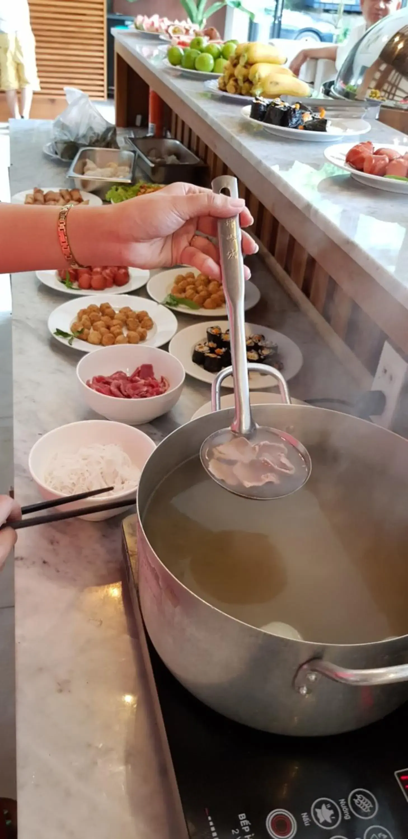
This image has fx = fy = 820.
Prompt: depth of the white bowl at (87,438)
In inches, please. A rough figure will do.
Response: Estimated at 41 in.

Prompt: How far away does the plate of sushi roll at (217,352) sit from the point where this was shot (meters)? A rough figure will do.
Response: It's about 1.25 m away.

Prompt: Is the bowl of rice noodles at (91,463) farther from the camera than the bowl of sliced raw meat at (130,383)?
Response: No

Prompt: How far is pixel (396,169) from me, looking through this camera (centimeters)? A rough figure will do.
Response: 91 cm from the camera.

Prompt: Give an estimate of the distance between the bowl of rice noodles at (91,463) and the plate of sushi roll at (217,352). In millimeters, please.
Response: About 341 mm, straight-line.

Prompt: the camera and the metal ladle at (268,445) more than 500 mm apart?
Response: Yes

